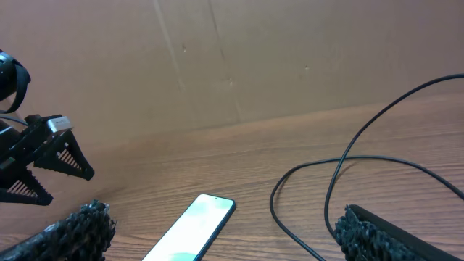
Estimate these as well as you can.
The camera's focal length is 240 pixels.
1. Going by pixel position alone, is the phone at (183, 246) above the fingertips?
No.
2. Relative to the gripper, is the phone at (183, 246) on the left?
Yes.
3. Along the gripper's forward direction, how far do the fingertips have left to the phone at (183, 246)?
About 0.149 m.
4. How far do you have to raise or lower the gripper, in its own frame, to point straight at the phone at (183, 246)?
0.203 m down.
